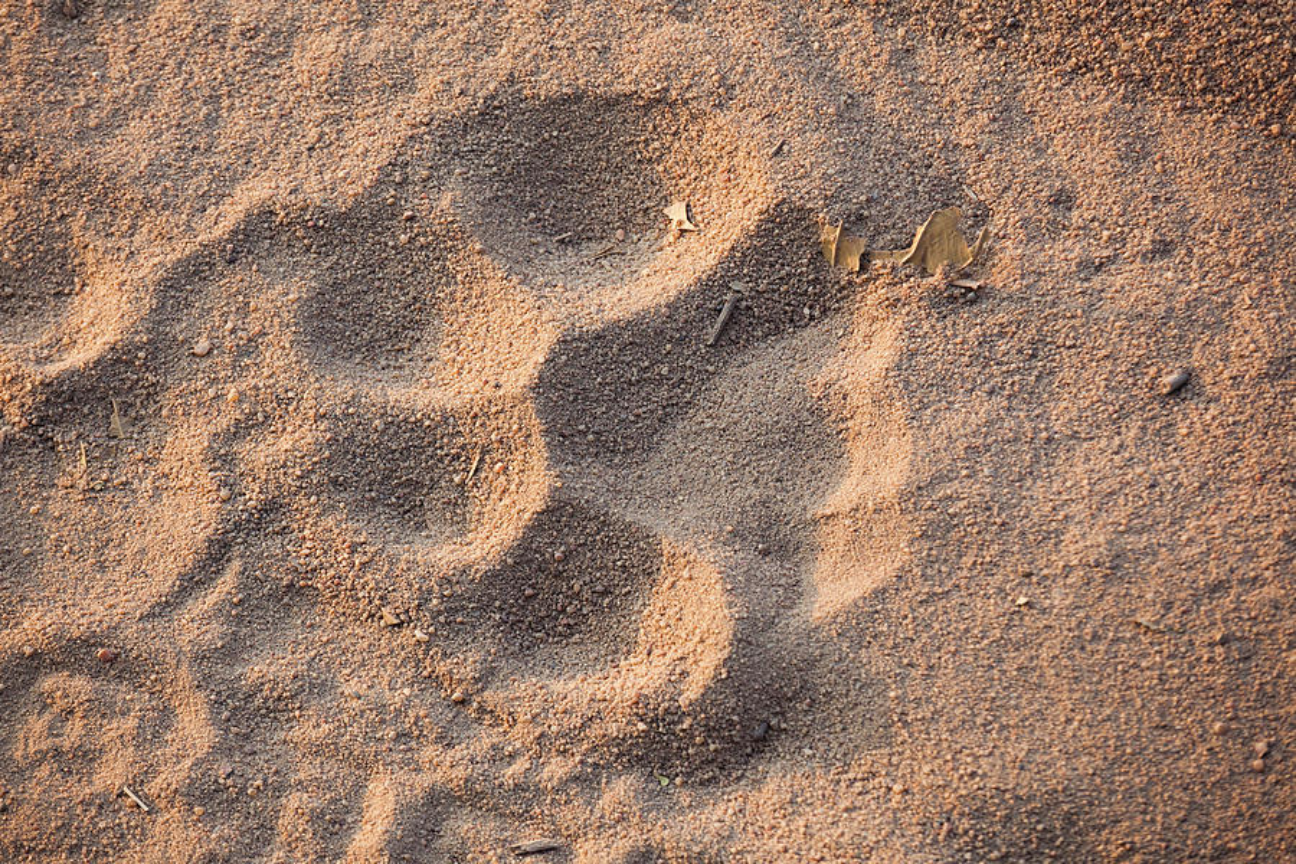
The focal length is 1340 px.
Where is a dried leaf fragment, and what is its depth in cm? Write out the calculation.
Position in the image: (919, 252)
Edge pixels: (824, 251), (988, 239)
Apparent size = sqrt((988 - 824)^2 + (251 - 239)^2) = 164 px
Physical size ≈ 3.2 cm
Distance from the camera = focal length * physical size / apparent size = 1340 * 3.2 / 164 = 26.1 cm
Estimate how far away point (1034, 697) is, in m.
0.244
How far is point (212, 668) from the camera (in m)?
0.257
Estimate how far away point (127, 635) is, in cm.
25.9
